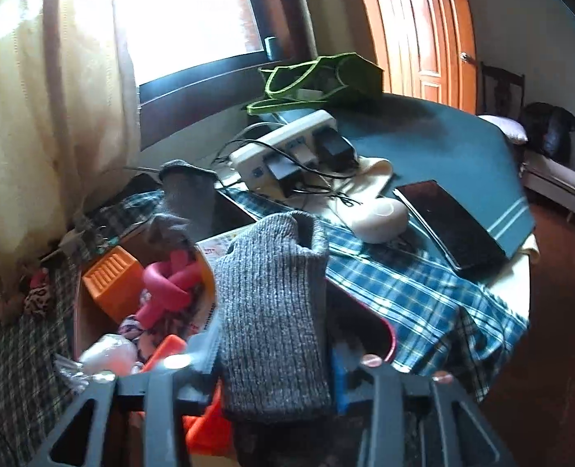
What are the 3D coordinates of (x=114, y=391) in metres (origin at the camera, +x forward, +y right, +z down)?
(0.054, -0.055, 0.050)

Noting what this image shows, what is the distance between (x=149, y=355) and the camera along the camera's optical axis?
5.49 inches

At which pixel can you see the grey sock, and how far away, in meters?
(273, 317), 0.089 meters

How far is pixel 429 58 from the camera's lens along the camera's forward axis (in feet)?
4.265

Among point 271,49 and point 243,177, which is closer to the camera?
point 243,177

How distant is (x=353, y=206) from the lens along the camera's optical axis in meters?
0.316

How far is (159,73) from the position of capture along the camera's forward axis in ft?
1.991

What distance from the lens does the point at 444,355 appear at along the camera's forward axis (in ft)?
0.453

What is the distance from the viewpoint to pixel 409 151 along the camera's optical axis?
16.45 inches

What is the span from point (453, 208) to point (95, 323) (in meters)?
0.408

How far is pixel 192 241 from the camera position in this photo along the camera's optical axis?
0.189 meters

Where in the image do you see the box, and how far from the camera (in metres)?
[80, 313], 0.154 metres

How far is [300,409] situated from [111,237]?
387 millimetres

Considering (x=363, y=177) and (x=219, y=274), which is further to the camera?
(x=363, y=177)

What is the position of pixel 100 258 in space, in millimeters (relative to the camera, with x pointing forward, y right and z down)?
(204, -189, 23)

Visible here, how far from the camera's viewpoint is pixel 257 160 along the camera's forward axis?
1.256ft

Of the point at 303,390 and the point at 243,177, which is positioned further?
the point at 243,177

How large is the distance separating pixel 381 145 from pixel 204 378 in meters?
0.486

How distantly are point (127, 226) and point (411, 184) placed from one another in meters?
0.428
